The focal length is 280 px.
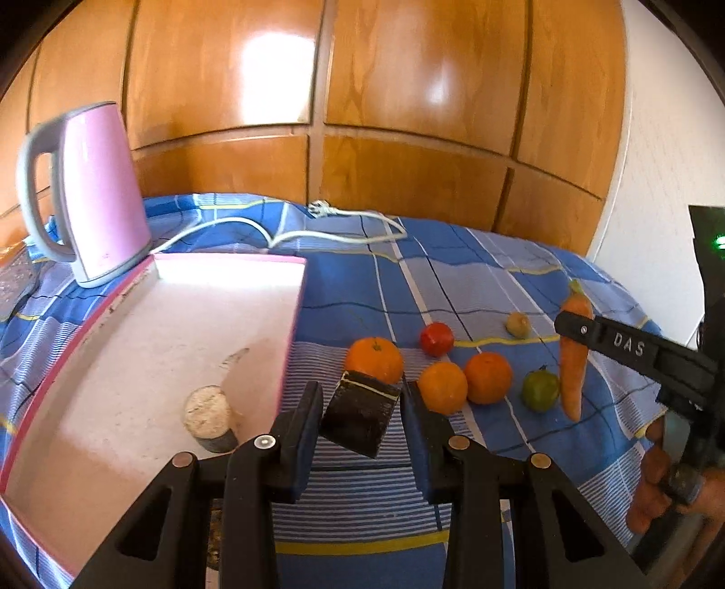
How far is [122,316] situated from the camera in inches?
7.90

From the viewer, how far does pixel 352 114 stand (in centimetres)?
37.7

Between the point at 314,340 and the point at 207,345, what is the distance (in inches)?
3.48

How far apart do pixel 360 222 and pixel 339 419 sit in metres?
0.36

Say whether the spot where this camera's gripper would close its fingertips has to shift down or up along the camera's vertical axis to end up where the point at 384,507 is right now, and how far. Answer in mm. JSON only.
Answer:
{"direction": "down", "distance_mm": 68}

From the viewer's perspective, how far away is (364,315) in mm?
260

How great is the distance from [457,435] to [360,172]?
0.47m

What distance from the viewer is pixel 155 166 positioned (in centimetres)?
36.1

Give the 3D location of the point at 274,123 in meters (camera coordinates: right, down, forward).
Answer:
(-0.142, -0.321, 0.368)

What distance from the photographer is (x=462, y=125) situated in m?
0.40

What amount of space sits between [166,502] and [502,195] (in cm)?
64.4

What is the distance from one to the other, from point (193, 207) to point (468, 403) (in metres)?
0.51

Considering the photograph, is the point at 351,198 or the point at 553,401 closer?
the point at 553,401

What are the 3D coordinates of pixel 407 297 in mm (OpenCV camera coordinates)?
(51, -19, 295)

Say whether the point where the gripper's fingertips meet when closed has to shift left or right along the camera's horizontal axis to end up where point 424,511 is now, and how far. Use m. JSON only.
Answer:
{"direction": "right", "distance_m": 0.035}

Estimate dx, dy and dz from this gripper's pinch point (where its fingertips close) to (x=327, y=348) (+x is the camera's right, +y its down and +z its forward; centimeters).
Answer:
(-2.6, -0.8, 9.1)

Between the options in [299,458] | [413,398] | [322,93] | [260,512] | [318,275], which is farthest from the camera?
[322,93]

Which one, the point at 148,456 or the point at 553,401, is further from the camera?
the point at 553,401

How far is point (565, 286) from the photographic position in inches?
14.05

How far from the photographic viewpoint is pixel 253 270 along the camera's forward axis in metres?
0.27

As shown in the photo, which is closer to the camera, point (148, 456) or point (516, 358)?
point (148, 456)

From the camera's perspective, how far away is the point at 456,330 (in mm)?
262

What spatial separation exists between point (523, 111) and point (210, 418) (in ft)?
2.20

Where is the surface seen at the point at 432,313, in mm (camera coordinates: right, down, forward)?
(75, -2, 279)

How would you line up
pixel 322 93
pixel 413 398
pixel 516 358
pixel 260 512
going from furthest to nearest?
pixel 322 93 → pixel 516 358 → pixel 413 398 → pixel 260 512

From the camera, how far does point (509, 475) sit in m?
0.06

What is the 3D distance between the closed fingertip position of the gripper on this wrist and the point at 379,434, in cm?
3.1
